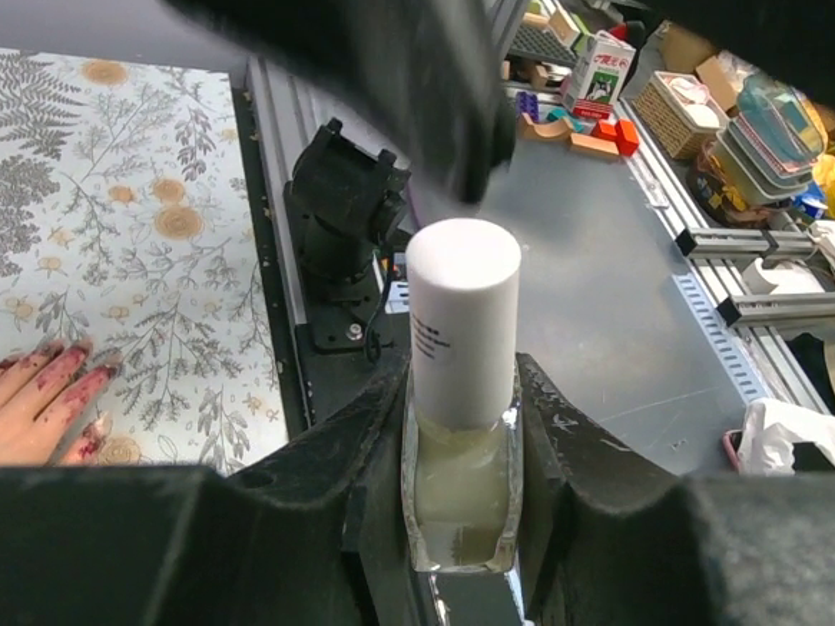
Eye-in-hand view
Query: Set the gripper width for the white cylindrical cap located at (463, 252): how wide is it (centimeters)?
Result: The real width of the white cylindrical cap located at (463, 252) is roughly 1.5cm.
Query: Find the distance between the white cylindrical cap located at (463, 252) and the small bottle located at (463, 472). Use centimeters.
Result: distance from the white cylindrical cap located at (463, 252) to the small bottle located at (463, 472) is roughly 3.9cm
